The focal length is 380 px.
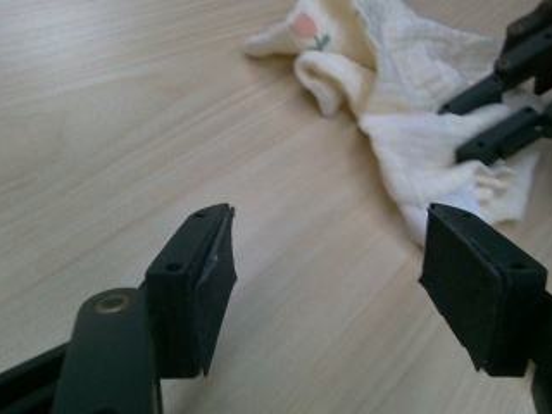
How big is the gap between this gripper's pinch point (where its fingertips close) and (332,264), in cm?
4.9

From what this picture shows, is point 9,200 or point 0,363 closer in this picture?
point 0,363

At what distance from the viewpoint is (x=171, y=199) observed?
0.516 feet

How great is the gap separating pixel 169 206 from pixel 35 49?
0.349 feet

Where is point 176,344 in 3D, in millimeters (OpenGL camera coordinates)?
(-19, -26, -72)

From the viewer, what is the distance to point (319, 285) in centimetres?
15.2

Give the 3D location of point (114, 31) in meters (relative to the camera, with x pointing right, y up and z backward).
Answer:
(-0.085, 0.092, -0.200)

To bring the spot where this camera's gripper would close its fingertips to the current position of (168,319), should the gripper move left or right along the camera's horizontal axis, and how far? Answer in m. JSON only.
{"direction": "left", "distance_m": 0.035}

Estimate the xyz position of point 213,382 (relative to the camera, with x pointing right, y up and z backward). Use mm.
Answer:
(-21, -59, -126)

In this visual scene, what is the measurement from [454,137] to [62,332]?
0.189 meters

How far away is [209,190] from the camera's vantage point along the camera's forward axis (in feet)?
0.536

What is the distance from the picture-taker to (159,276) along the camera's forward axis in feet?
0.231

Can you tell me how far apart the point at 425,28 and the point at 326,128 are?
0.101 meters

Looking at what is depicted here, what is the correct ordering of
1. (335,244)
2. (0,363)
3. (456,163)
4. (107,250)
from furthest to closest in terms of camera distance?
1. (456,163)
2. (335,244)
3. (107,250)
4. (0,363)

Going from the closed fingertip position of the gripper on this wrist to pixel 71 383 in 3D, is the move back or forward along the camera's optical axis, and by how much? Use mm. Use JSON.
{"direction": "back", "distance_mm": 61}

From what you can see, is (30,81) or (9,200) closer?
(9,200)

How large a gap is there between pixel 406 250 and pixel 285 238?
0.057 metres

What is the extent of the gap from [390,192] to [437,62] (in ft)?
0.332

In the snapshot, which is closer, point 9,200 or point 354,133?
point 9,200

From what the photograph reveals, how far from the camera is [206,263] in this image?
0.265ft

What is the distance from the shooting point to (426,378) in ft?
0.464

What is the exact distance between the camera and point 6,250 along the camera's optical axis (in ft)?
0.437

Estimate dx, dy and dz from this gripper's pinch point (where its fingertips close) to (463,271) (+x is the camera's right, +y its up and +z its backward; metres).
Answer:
(0.026, -0.007, 0.033)

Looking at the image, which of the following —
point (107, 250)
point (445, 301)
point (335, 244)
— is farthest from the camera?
point (335, 244)

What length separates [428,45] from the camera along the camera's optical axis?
0.750 ft

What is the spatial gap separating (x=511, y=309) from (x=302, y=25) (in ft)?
0.576

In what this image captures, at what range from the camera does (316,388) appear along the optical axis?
0.131 metres
